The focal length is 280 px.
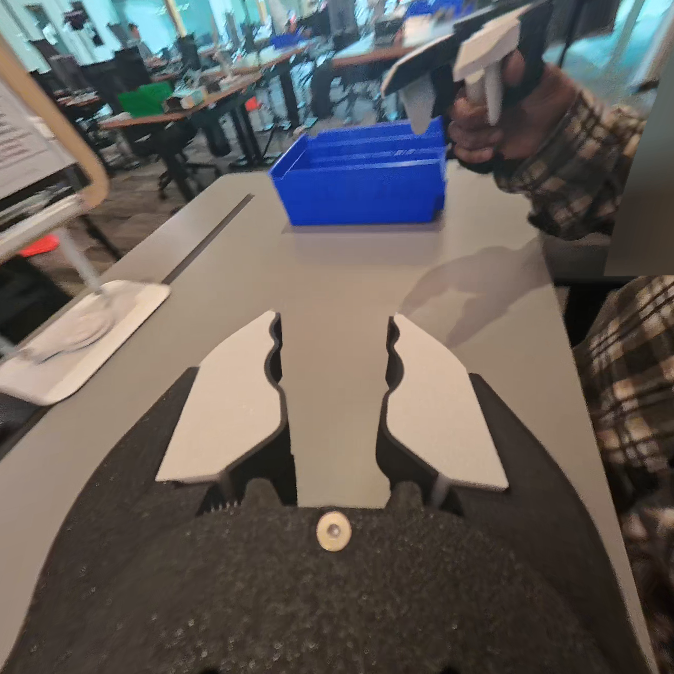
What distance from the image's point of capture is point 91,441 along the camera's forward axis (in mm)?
314

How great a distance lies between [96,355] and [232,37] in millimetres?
4588

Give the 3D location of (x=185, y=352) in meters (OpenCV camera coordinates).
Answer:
(-0.204, 0.021, 0.380)

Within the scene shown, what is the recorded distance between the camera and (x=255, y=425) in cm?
7.2

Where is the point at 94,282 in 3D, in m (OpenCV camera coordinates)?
(-0.391, -0.089, 0.457)

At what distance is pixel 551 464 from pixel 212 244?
614 mm

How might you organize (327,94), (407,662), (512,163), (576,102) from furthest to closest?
(327,94), (512,163), (576,102), (407,662)

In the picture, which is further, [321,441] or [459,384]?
[321,441]

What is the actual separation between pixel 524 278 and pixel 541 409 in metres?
0.190

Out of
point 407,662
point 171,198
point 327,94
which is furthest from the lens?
point 327,94

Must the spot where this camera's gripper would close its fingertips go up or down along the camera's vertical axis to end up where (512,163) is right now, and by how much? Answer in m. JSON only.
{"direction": "up", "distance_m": 0.175}

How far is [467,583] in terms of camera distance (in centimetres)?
4.4

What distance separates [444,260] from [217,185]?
66.9 centimetres

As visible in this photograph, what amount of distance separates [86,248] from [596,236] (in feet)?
10.673

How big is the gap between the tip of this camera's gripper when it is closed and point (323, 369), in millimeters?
191

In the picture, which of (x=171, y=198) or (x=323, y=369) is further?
(x=171, y=198)

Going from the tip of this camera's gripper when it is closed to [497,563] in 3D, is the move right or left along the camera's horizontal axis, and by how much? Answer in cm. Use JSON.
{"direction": "right", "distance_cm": 2.7}

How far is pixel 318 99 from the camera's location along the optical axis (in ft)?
12.566

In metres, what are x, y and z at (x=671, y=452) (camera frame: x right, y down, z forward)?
(0.259, 0.089, 0.219)

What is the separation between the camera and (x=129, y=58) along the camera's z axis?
2889 mm

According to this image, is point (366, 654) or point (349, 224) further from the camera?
point (349, 224)

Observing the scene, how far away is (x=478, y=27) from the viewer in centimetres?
23.7

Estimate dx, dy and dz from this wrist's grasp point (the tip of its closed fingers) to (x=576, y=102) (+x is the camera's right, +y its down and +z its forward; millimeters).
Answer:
(210, -195, 103)

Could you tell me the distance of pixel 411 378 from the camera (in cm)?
8.9

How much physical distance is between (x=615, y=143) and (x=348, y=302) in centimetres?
30.7

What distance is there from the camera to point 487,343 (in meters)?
0.315

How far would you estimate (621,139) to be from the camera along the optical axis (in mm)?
266
